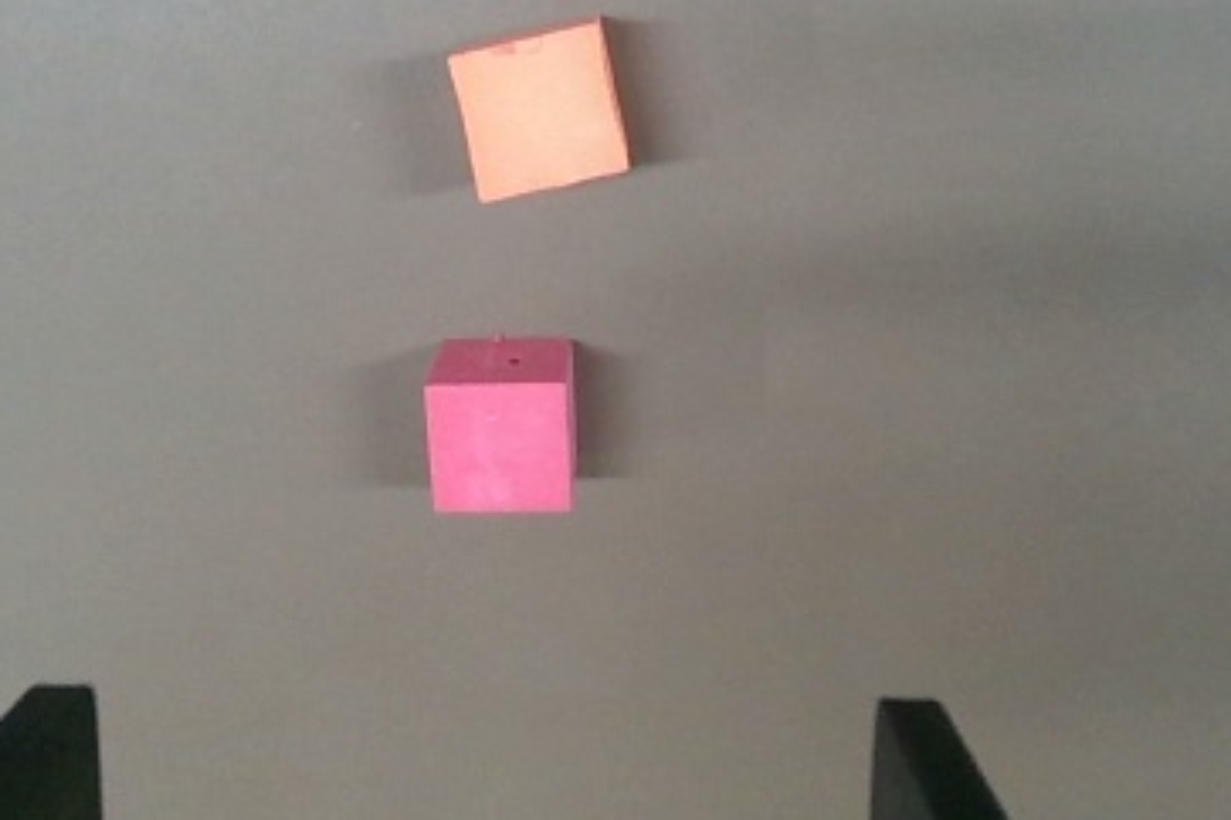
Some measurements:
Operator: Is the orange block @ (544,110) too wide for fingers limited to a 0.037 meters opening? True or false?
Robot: True.
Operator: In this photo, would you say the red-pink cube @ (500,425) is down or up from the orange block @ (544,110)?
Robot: down
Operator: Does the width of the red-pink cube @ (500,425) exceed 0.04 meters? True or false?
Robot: True.
